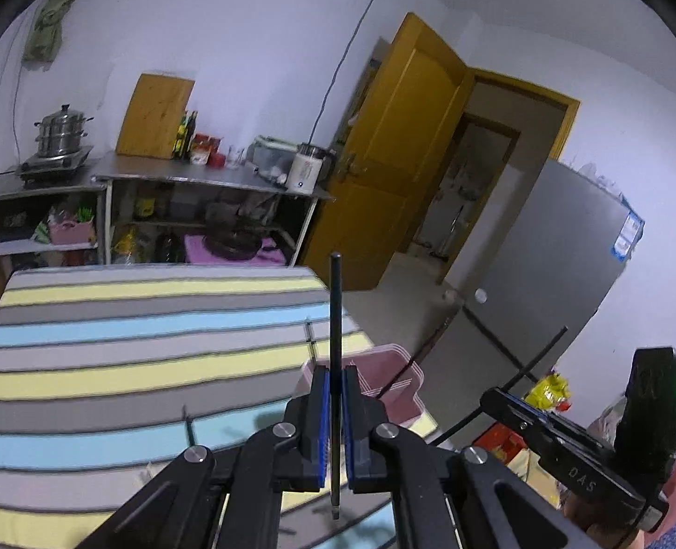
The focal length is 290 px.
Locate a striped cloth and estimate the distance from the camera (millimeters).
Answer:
(131,347), 345 millimeters

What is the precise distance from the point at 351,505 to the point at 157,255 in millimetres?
1625

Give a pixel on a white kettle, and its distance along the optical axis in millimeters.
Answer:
(304,171), 1314 millimeters

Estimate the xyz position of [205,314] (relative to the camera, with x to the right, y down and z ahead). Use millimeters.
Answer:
(-239, 69, 474)

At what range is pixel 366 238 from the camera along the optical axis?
6.518 ft

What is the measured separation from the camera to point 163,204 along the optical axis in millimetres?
1288

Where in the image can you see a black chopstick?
(335,338)

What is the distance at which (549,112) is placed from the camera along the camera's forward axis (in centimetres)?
198.4

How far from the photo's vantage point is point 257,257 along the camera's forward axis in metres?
1.460

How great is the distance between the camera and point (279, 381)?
0.416 meters

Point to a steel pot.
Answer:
[62, 132]

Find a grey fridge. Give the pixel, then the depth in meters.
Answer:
[559, 253], 0.842 meters

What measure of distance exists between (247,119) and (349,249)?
3.536 feet

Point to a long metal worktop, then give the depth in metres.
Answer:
(210,174), 1.181 metres

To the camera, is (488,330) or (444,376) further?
(444,376)

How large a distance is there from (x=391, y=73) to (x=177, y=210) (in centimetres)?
137.8

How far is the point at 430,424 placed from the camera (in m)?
0.439

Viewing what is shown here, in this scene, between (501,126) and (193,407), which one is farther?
(501,126)

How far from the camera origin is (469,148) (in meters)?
3.172

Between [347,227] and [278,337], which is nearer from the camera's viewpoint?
[278,337]

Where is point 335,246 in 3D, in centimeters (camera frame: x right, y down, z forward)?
(-1.8, -18.0, 185.8)

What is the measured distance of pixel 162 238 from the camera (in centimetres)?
141.4

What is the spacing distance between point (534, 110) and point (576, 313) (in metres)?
2.608
